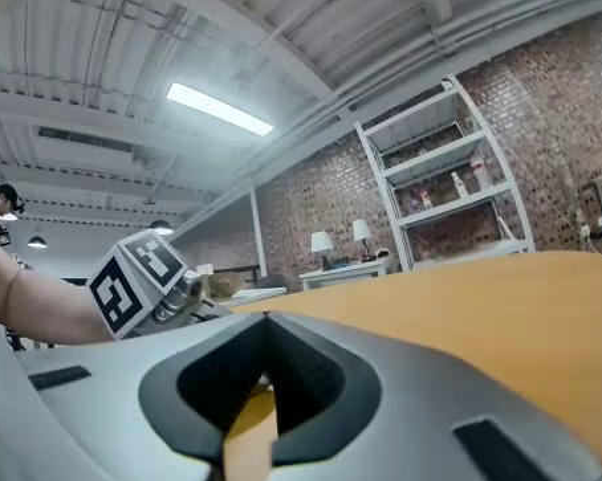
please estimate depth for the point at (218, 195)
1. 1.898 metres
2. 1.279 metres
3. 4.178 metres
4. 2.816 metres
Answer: 3
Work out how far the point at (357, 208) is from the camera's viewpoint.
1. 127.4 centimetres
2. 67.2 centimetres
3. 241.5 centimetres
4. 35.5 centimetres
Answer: 3
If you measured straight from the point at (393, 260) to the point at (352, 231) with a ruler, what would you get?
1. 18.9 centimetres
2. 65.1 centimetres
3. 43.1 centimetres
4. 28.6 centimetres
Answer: 2
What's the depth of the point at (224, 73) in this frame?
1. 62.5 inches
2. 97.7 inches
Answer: 1
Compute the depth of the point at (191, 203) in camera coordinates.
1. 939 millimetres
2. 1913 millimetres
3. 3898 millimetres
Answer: 3
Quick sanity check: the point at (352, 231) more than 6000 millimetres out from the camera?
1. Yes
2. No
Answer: 2
